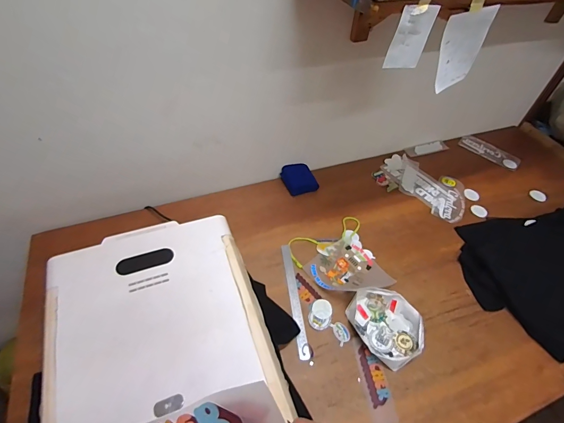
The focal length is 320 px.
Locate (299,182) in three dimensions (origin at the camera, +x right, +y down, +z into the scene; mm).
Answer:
(59, -102, 1105)

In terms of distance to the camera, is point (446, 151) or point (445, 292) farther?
point (446, 151)

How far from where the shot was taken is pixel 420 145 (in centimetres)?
137.7

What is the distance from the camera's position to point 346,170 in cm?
124.2

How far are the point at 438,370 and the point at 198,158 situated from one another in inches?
35.63

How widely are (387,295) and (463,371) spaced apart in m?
0.245

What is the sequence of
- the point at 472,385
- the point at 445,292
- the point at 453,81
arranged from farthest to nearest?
the point at 445,292
the point at 472,385
the point at 453,81

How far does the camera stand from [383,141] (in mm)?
1286

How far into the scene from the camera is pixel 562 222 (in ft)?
3.420

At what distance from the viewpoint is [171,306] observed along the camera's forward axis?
66.5cm

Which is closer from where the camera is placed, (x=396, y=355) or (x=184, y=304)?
(x=184, y=304)

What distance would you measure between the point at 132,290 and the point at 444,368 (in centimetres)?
75.4

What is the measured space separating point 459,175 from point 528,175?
11.54 inches

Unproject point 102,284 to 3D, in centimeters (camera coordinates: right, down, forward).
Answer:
(-37.9, 15.5, 67.6)

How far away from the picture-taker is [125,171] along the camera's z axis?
3.185 ft

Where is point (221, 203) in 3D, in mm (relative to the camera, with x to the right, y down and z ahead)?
(-205, -27, 1094)

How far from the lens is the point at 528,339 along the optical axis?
0.859m

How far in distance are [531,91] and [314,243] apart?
1240mm

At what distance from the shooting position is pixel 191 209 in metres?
1.070

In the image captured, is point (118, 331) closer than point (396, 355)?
Yes

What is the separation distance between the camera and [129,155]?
938 millimetres

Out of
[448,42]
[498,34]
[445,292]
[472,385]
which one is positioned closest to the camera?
[448,42]

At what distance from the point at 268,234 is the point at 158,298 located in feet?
1.410
